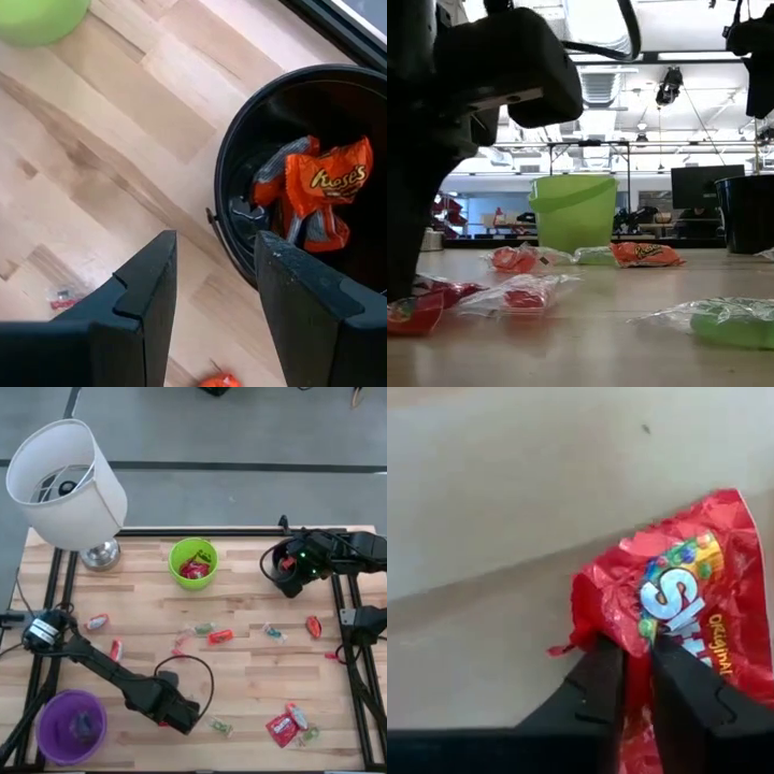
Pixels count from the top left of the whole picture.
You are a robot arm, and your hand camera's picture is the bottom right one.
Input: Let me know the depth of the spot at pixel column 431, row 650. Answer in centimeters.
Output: 10.7cm
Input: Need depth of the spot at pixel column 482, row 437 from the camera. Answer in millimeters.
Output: 90mm
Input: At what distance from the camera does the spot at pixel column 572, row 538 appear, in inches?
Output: 3.9in
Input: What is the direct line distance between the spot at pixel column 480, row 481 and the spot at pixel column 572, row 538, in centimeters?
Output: 2.6cm
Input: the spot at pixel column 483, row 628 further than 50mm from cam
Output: yes
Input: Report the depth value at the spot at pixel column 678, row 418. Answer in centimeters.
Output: 9.0cm
